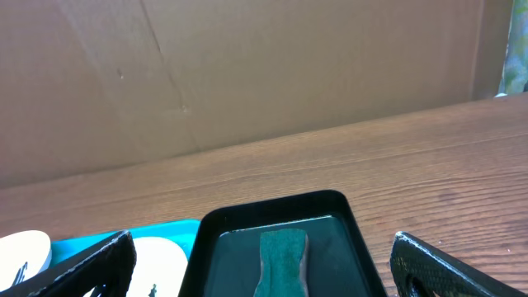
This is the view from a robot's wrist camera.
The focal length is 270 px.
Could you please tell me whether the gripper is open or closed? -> The gripper is open.
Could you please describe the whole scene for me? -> A black tray holding a dark green, textured item sits on a brown wood-grain surface, with a plain brown panel behind it. To the left there are some white rounded items and something bright blue. Dark gripper fingers show at the lower left and lower right.
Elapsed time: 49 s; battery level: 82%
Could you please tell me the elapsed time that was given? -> 49 seconds
Determine if the point at (284,260) is positioned left of the end effector. Answer in JSON. -> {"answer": false}
remaining TCP advance to the point at (284,260)? I need it in m. Round it. Answer in JSON. -> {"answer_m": 0.13}
